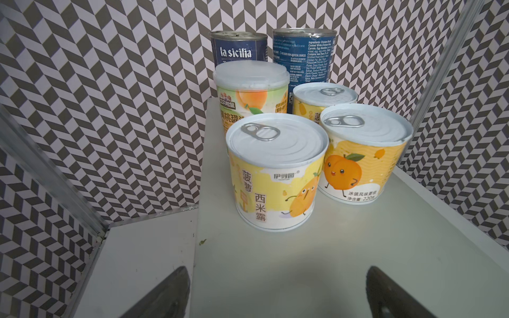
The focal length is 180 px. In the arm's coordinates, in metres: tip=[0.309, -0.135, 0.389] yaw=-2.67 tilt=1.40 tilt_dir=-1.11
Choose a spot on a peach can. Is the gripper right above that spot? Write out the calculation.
Peach can: pixel (251, 83)
Going straight down, the gripper lands at: (273, 299)
Gap right in the picture ≈ -0.018 m
Gap up in the picture ≈ 0.125 m
Picture right, in the arm's axes = (cos(yaw), sin(yaw)) = (cos(-2.67), sin(-2.67)) = (-0.891, -0.454)
Picture up, in the arm's axes = (-sin(yaw), cos(yaw)) = (0.454, -0.891)
Move = gap right · picture right + gap up · picture up = -0.018 · (-0.891, -0.454) + 0.125 · (0.454, -0.891) = (0.073, -0.103) m
Target = tip + move = (0.309, -0.135) + (0.073, -0.103) = (0.382, -0.238) m
Length of the move = √(0.073² + (-0.103)²) = 0.126 m
Lined up (within 0.02 m)? 0.126 ≥ 0.02, so no
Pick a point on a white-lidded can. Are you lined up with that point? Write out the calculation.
White-lidded can: pixel (276, 145)
Going straight down, the gripper lands at: (273, 299)
Gap right in the picture ≈ 0.002 m
Gap up in the picture ≈ 0.068 m
Picture right, in the arm's axes = (cos(yaw), sin(yaw)) = (cos(-2.67), sin(-2.67)) = (-0.891, -0.454)
Picture up, in the arm's axes = (-sin(yaw), cos(yaw)) = (0.454, -0.891)
Move = gap right · picture right + gap up · picture up = 0.002 · (-0.891, -0.454) + 0.068 · (0.454, -0.891) = (0.029, -0.061) m
Target = tip + move = (0.309, -0.135) + (0.029, -0.061) = (0.338, -0.196) m
Length of the move = √(0.029² + (-0.061)²) = 0.068 m
Lined up (within 0.02 m)? 0.068 ≥ 0.02, so no
